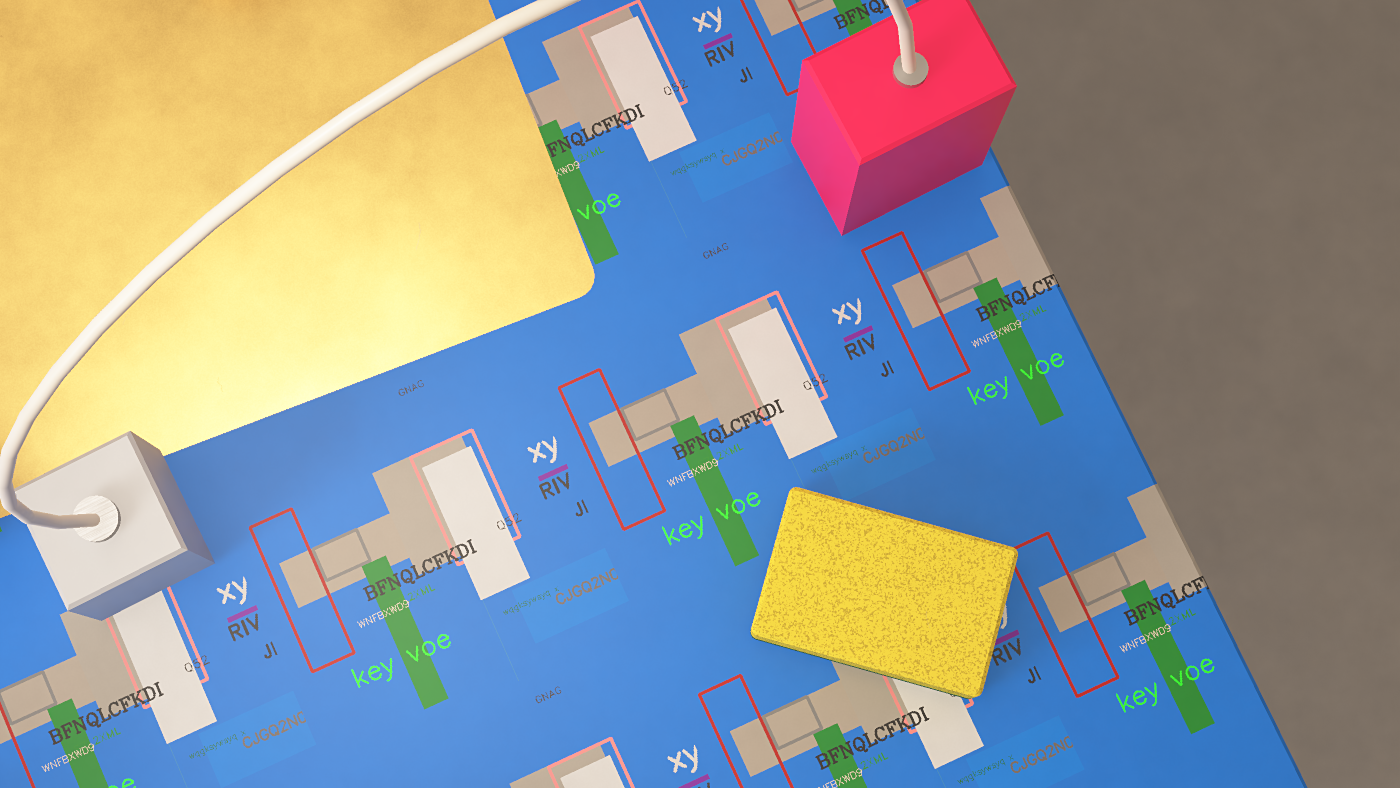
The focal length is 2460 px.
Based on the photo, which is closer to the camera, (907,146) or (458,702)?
(907,146)

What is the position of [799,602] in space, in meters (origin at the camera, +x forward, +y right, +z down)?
(1.149, 0.046, 0.097)

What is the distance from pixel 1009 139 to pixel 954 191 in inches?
37.39

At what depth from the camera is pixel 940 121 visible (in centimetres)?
107.7

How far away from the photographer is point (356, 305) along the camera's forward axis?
1206 mm

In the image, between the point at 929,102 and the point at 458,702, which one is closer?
the point at 929,102

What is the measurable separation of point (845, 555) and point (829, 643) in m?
0.04

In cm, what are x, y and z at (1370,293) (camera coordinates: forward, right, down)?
(212.3, 57.9, -8.7)

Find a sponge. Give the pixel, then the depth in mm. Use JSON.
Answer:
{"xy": [884, 593], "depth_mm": 1150}

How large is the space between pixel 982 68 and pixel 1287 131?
1.14 m

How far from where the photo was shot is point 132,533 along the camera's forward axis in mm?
1120

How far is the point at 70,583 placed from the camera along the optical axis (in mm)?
1116

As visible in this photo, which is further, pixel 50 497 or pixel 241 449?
pixel 241 449

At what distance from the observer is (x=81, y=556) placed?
3.668 ft

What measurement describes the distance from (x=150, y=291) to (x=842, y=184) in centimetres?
34.6

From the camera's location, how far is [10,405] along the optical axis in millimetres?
1198

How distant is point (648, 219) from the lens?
1.21 m

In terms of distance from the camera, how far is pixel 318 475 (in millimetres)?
1192
